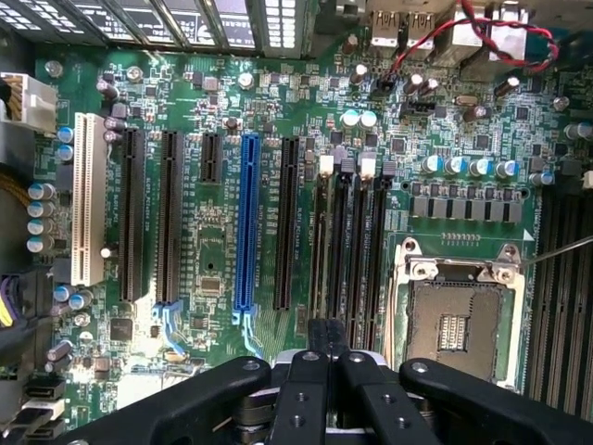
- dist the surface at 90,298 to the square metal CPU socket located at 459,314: 20.0 cm
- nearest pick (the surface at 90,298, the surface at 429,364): the surface at 429,364
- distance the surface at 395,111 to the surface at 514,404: 15.0 cm
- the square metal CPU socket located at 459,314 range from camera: 19.9 cm
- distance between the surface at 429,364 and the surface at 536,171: 14.7 cm
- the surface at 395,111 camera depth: 19.3 cm
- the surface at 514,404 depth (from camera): 8.4 cm
